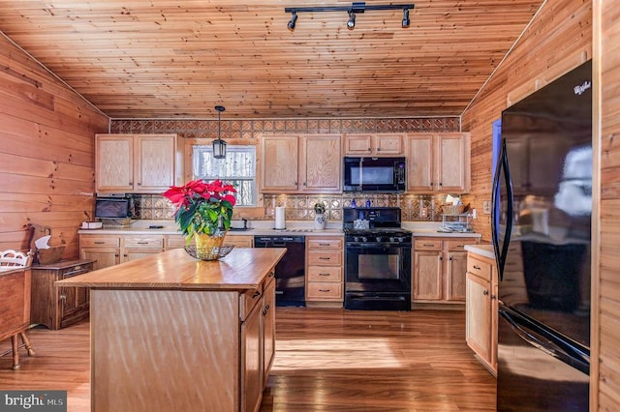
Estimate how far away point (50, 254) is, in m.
3.436
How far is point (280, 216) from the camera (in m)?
4.418
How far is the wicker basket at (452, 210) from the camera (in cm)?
437.1
